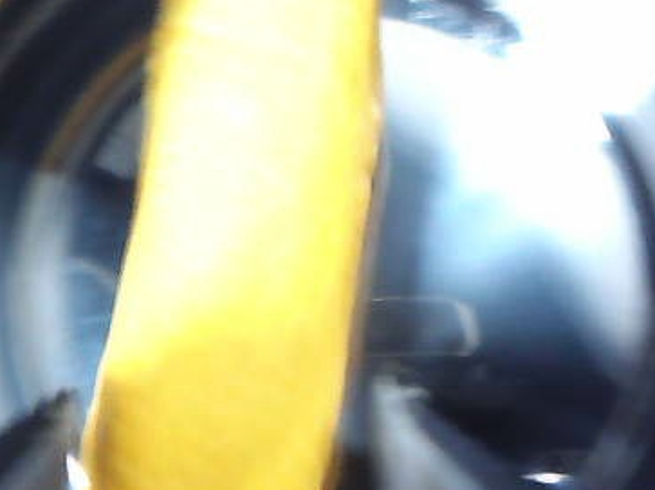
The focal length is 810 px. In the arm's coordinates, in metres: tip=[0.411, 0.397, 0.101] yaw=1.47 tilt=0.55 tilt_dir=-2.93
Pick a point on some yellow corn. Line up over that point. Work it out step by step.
Yellow corn: at (237, 238)
Going straight down, the gripper lands at: (241, 409)
Gap right in the picture ≈ 0.001 m
Gap up in the picture ≈ 0.026 m
Picture right, in the arm's axes = (cos(yaw), sin(yaw)) = (cos(1.47), sin(1.47)) = (0.101, 0.995)
Picture up, in the arm's axes = (-sin(yaw), cos(yaw)) = (-0.995, 0.101)
Move = gap right · picture right + gap up · picture up = 0.001 · (0.101, 0.995) + 0.026 · (-0.995, 0.101) = (-0.026, 0.004) m
Goal = tip + move = (0.411, 0.397) + (-0.026, 0.004) = (0.385, 0.401) m
Distance to move = √((-0.026)² + 0.004²) = 0.026 m
Lined up before the move (within 0.02 m)? 0.026 ≥ 0.02, so no
